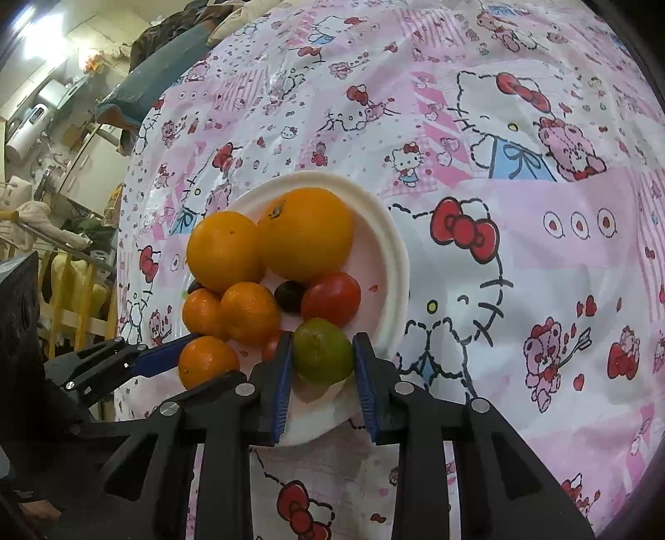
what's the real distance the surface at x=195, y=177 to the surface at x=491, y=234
Roughly 32.7 cm
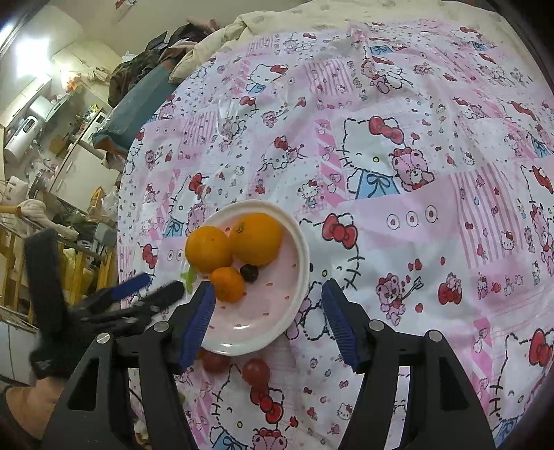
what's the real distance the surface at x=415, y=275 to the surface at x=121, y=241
Roughly 57.0 cm
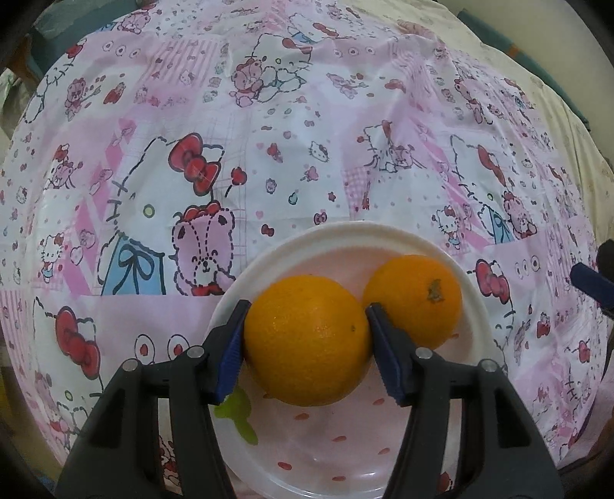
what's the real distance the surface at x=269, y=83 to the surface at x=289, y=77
Roughly 2.2 cm
